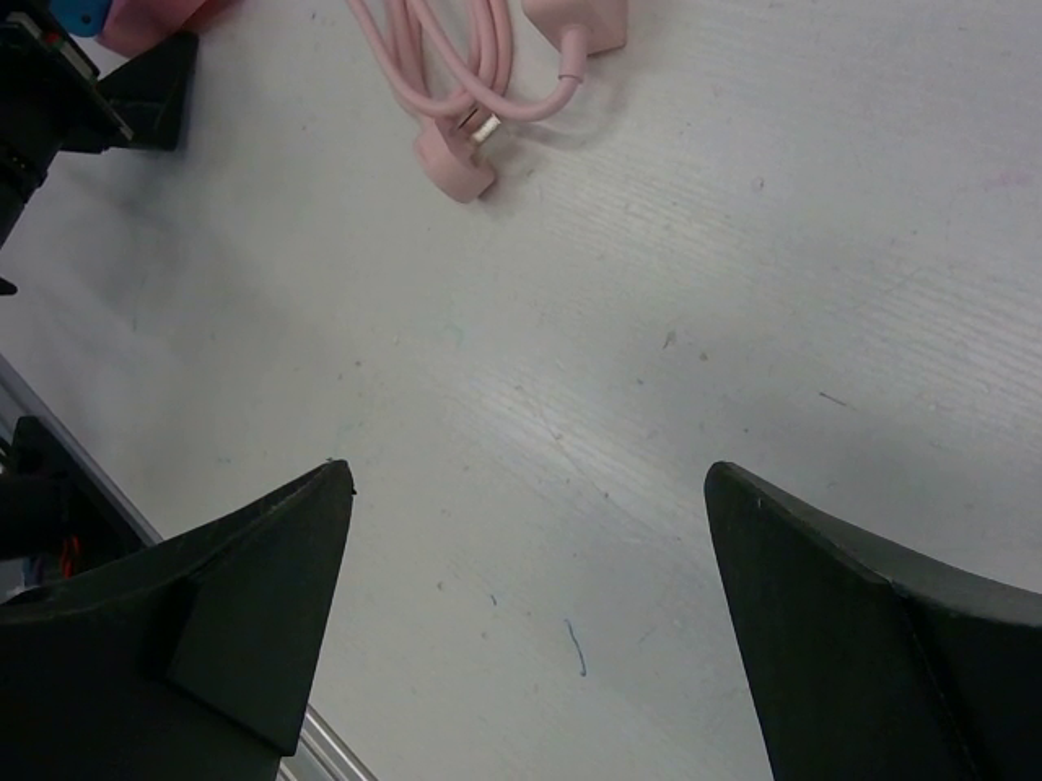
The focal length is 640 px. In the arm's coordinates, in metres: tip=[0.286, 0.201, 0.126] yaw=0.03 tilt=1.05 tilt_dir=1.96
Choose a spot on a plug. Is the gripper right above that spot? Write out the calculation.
Plug: at (446, 153)
Going straight down, the gripper lands at: (687, 465)
Offset right in the picture ~ -0.086 m
Offset up in the picture ~ 0.130 m
Picture right, in the arm's axes = (cos(yaw), sin(yaw)) = (cos(0.03), sin(0.03)) = (1.000, 0.030)
Picture up, in the arm's axes = (-sin(yaw), cos(yaw)) = (-0.030, 1.000)
Move = offset right * picture right + offset up * picture up = -0.086 * (1.000, 0.030) + 0.130 * (-0.030, 1.000) = (-0.090, 0.127) m
Goal = tip + move = (0.286, 0.201) + (-0.090, 0.127) = (0.196, 0.328) m
Distance to move = sqrt((-0.090)**2 + 0.127**2) = 0.156 m
Lined up (within 0.02 m)? 0.156 >= 0.02, so no
